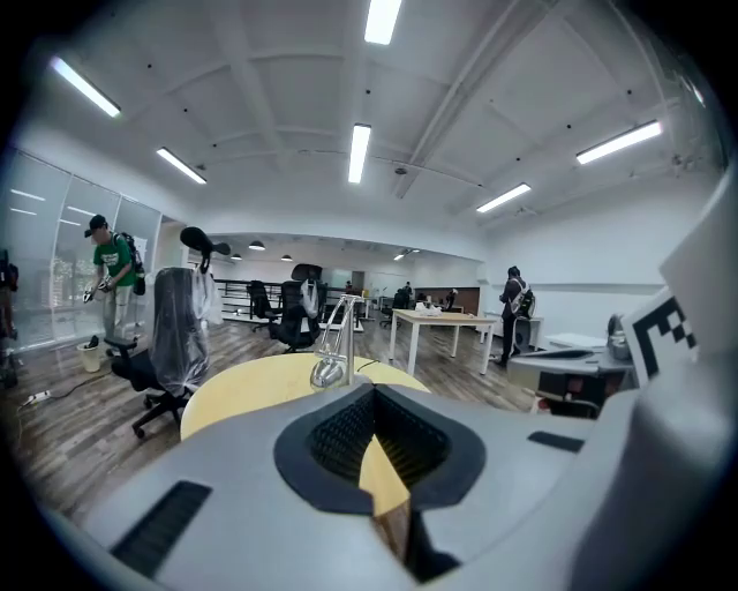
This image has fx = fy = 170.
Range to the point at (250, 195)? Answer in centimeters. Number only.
337.7

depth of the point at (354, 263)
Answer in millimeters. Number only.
5653

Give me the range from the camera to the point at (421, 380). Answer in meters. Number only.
1.897

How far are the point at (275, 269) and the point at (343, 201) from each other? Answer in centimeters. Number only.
322.0

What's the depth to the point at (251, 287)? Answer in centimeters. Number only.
323.8

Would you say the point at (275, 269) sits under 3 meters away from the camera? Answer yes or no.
No.

